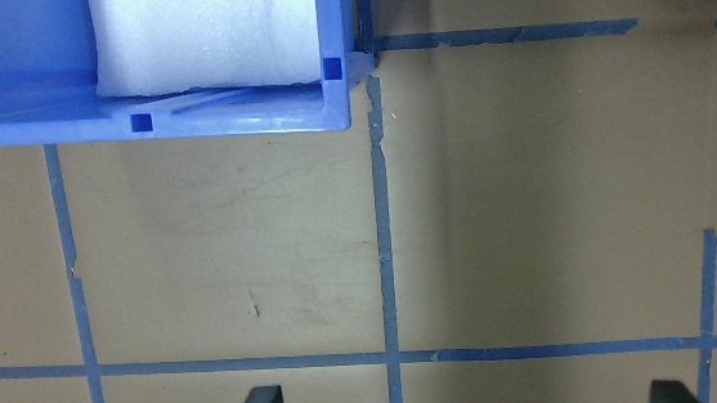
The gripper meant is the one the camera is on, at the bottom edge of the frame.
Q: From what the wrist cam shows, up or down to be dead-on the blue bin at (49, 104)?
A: up
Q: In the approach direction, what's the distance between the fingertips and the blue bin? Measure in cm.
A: 20.3
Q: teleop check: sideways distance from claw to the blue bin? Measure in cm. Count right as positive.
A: -23.2
